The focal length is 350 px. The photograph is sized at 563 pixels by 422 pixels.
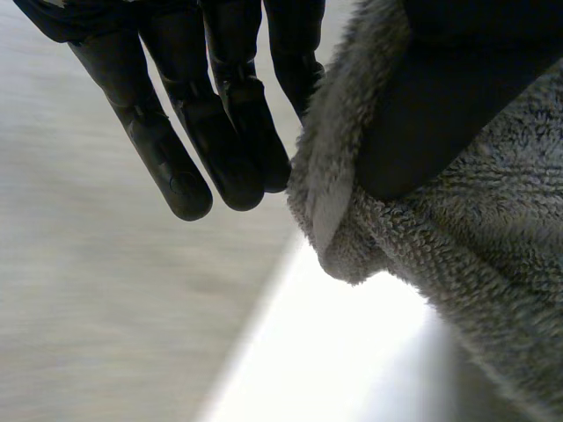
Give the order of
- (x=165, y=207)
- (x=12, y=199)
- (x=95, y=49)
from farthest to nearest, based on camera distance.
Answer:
1. (x=165, y=207)
2. (x=12, y=199)
3. (x=95, y=49)

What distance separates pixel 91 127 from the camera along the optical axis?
0.501 metres

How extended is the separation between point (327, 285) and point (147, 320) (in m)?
0.259

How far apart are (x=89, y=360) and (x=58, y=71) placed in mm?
401

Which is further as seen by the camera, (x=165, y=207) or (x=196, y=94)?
(x=165, y=207)

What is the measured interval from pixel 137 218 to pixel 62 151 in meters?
0.135

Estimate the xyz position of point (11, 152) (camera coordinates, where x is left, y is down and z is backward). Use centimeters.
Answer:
(35.0, -8.0, -44.3)

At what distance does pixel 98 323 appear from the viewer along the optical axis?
45.3 centimetres

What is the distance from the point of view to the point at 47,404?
0.406m

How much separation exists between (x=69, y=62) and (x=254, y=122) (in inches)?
20.08

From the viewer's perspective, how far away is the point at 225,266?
22.17 inches

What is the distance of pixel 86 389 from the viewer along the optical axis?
0.429 metres

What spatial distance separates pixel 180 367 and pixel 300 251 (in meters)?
0.252

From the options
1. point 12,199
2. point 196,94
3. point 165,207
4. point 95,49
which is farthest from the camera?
point 165,207

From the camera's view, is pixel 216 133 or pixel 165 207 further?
pixel 165 207

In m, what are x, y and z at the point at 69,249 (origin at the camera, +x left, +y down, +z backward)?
(0.283, 0.047, -0.456)

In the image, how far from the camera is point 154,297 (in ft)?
1.628

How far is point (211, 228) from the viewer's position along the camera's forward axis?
567 mm

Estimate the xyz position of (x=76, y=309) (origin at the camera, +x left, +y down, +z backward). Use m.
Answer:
(0.267, 0.125, -0.445)

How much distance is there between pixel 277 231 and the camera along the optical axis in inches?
24.85

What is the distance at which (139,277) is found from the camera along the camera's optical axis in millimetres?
493

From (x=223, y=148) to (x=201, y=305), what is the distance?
44.8 cm

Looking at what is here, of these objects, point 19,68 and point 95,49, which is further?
point 19,68
